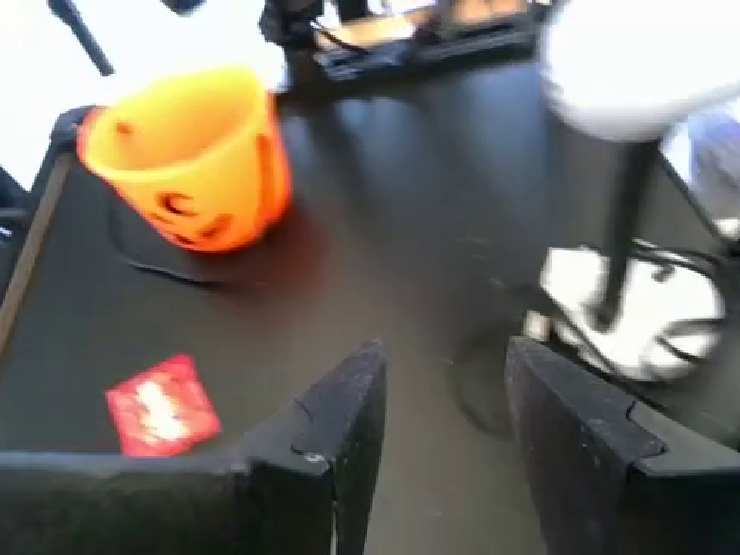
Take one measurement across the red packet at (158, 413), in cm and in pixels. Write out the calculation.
Physical size ≈ 8.0 cm
Endpoints: (118, 431), (204, 393)
Size in pixels = √((204 − 118)² + (431 − 393)²) = 94 px
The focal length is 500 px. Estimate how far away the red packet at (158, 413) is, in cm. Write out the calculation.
Distance from the camera = focal length × physical size / size in pixels = 500 × 8.0 / 94 = 42.6 cm
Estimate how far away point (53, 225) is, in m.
0.61
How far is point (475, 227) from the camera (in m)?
0.51
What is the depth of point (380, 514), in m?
0.37
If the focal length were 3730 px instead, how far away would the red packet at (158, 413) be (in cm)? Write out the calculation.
Distance from the camera = focal length × physical size / size in pixels = 3730 × 8.0 / 94 = 317.4 cm
